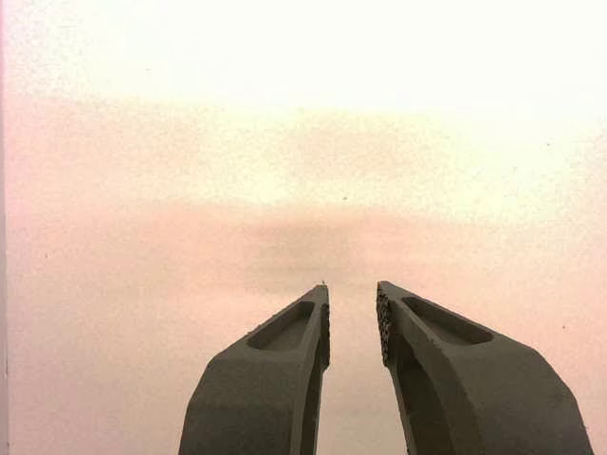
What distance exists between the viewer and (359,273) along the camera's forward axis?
13.30 inches

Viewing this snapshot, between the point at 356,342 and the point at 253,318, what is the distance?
8.7 cm

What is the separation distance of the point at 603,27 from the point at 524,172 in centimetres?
14.2

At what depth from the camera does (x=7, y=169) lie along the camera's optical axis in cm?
33.0

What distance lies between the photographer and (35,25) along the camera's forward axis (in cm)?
32.6

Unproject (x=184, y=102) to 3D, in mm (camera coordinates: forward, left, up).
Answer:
(330, 93, 98)

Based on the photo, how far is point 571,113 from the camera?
33.6 centimetres

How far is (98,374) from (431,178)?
0.32 m

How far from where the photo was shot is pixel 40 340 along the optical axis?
1.104ft

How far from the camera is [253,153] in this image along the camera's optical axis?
33.2cm

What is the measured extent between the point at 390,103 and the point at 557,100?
0.14 m

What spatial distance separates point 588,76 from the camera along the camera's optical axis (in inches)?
13.19

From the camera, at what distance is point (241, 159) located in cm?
33.2

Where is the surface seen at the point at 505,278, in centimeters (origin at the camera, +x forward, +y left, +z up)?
(34.1, -17.2, -4.3)

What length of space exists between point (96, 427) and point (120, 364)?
0.184 ft

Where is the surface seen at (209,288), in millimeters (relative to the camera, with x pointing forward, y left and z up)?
(336, 76, -50)

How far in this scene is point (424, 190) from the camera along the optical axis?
336 millimetres

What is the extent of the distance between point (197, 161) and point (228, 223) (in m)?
0.05
